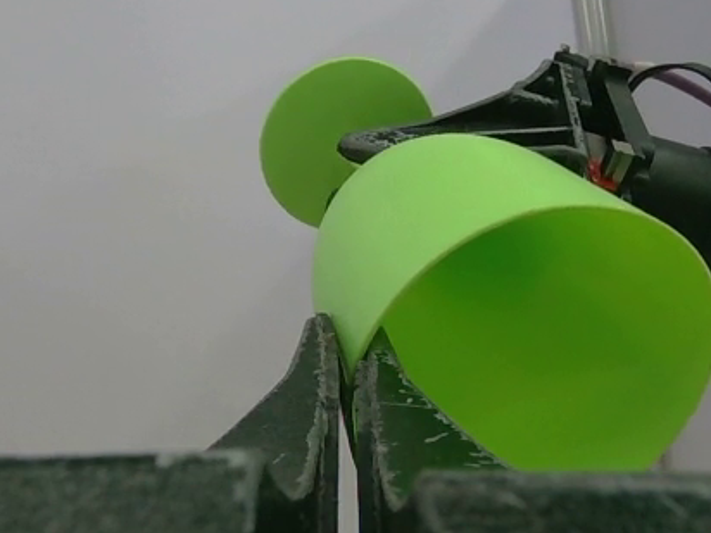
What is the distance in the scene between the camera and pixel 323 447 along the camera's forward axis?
8.2cm

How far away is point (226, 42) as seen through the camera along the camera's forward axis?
2.244ft

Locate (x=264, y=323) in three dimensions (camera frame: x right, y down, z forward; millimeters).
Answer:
(-91, 57, 681)

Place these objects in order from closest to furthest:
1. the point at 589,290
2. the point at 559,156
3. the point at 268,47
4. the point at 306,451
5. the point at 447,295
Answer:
the point at 306,451
the point at 589,290
the point at 447,295
the point at 559,156
the point at 268,47

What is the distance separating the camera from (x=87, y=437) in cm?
59.7

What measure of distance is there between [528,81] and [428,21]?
57.9 centimetres

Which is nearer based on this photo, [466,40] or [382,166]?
[382,166]

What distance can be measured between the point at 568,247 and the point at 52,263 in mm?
529

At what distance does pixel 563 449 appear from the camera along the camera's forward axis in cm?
17.2

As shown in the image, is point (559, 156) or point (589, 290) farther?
point (559, 156)

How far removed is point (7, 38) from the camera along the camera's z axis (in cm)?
58.8

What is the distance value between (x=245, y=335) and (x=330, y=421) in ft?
1.94

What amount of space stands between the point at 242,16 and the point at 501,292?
591 mm

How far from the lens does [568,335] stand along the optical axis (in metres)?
0.18

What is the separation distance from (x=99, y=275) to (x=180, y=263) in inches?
2.95

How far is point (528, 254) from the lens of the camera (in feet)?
0.60

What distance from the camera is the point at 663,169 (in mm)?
248

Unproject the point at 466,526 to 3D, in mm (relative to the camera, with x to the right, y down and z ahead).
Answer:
(5, 13, 33)

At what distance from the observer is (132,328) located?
2.037ft

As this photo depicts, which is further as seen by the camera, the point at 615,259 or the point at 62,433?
the point at 62,433

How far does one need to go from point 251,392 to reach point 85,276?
19.3 centimetres

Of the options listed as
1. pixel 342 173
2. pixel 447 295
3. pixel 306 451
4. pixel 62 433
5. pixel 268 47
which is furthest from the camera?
pixel 268 47

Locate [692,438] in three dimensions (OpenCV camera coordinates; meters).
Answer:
(0.424, 0.217, 0.849)
